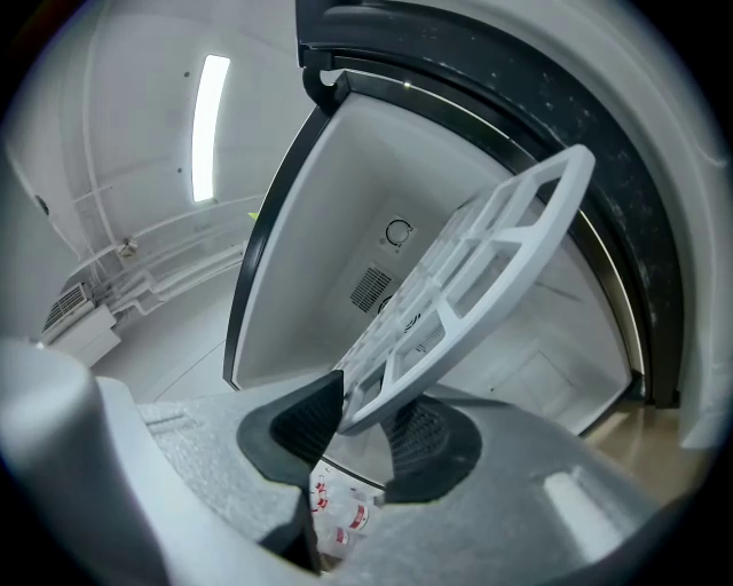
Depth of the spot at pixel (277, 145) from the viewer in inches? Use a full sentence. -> The camera is separated from the spot at pixel (277, 145) by 85.3 inches.
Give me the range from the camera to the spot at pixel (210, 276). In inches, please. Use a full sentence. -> The z-distance from the camera to the spot at pixel (210, 276) is 64.5 inches.
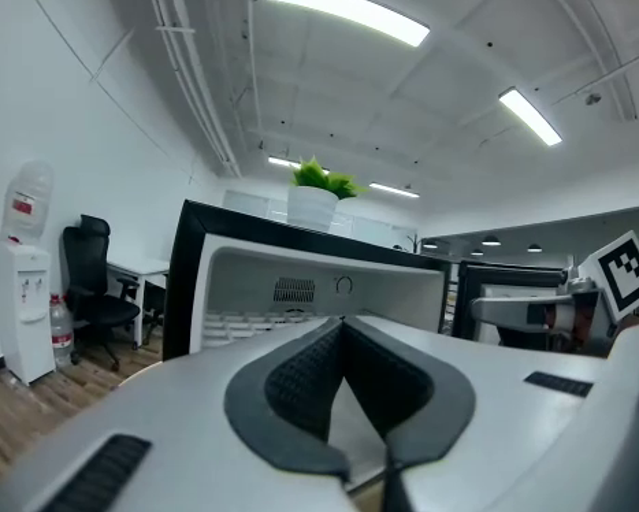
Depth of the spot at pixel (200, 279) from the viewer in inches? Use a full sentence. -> The camera is separated from the spot at pixel (200, 279) by 6.1 inches.
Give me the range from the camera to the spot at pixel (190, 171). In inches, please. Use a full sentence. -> The z-distance from the camera to the spot at pixel (190, 171) is 124.1 inches.
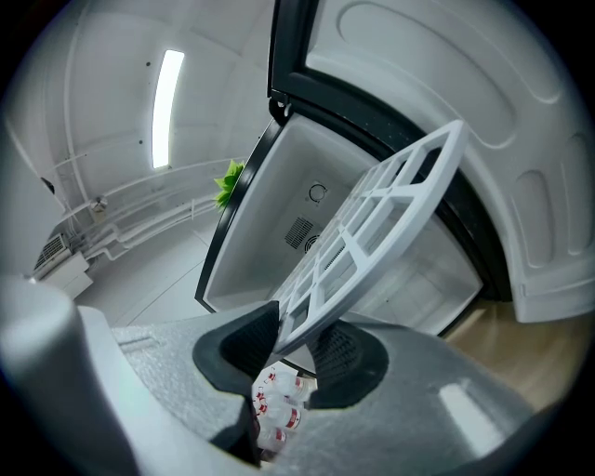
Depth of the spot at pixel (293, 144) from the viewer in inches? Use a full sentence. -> The camera is separated from the spot at pixel (293, 144) by 7.4 inches.
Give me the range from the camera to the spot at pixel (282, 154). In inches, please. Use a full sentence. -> The z-distance from the camera to the spot at pixel (282, 154) is 7.4 inches.
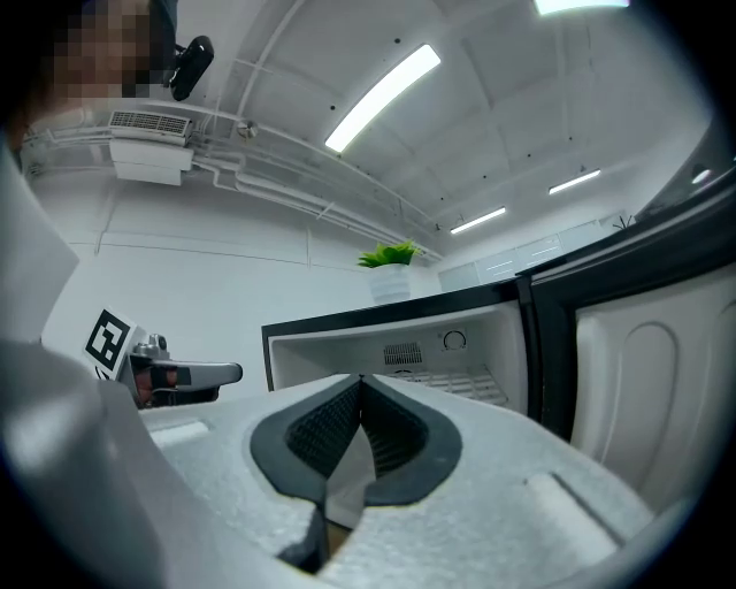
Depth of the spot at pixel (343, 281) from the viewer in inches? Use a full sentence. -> The camera is separated from the spot at pixel (343, 281) by 108.6 inches.
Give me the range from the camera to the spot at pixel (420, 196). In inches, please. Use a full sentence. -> The z-distance from the camera to the spot at pixel (420, 196) is 138.6 inches.
